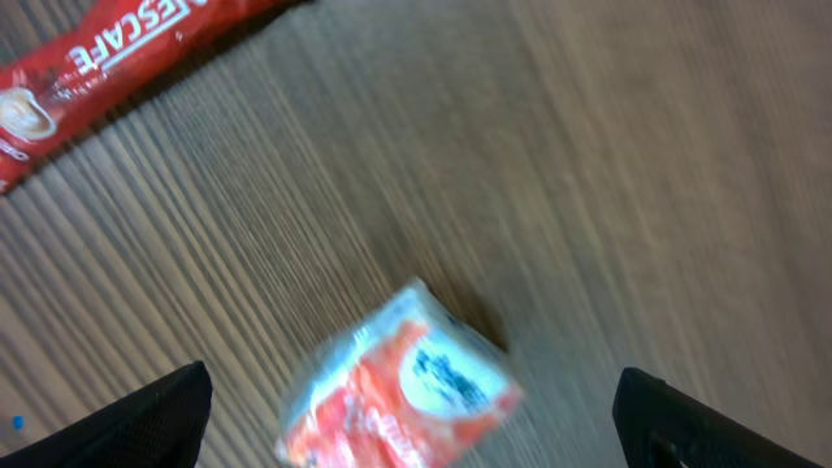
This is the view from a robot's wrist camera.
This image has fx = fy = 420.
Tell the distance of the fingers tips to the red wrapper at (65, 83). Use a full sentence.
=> The red wrapper at (65, 83) lies roughly 0.141 meters from the fingertips.
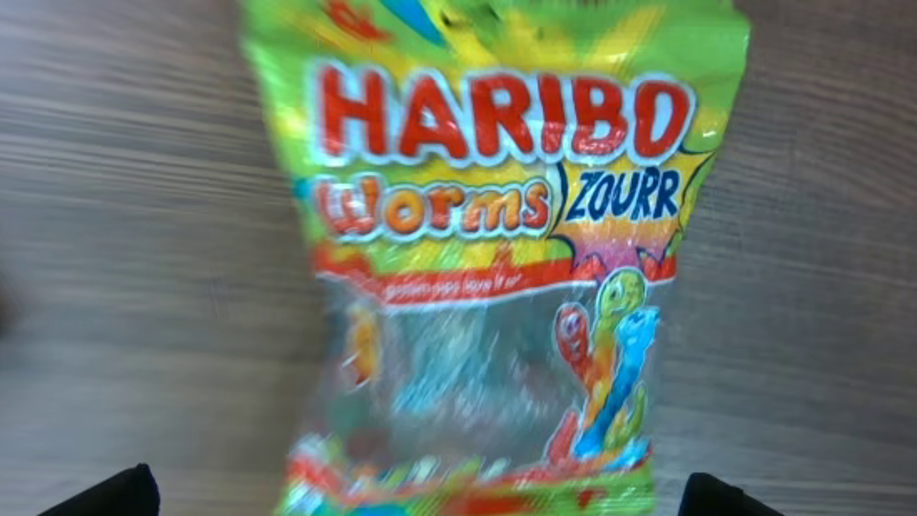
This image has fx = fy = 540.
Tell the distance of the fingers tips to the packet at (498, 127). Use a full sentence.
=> The packet at (498, 127) lies roughly 0.098 meters from the fingertips.
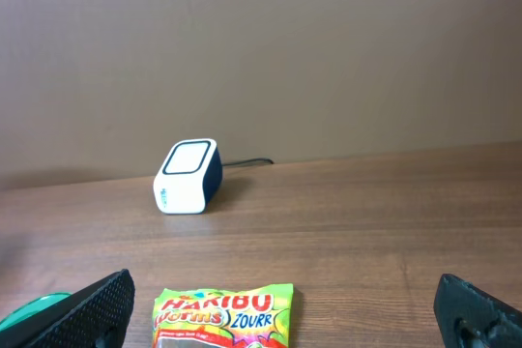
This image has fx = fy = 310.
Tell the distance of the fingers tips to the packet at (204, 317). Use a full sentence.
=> The packet at (204, 317) lies roughly 0.217 meters from the fingertips.
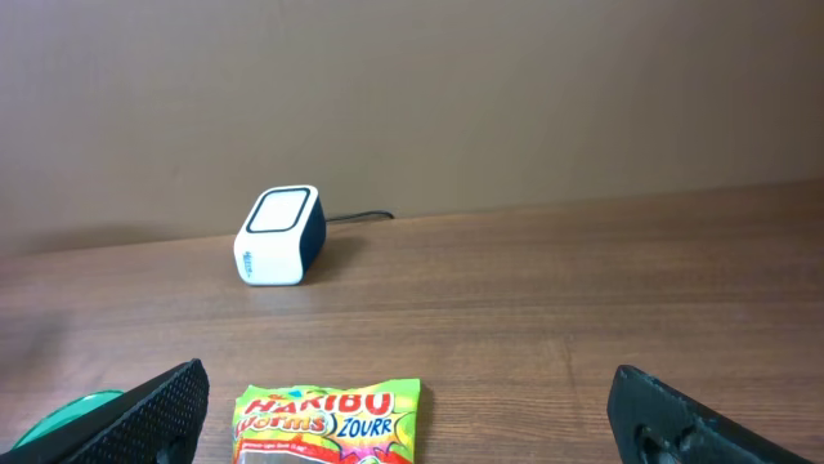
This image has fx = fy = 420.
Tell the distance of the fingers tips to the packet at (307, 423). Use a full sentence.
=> The packet at (307, 423) lies roughly 0.216 meters from the fingertips.
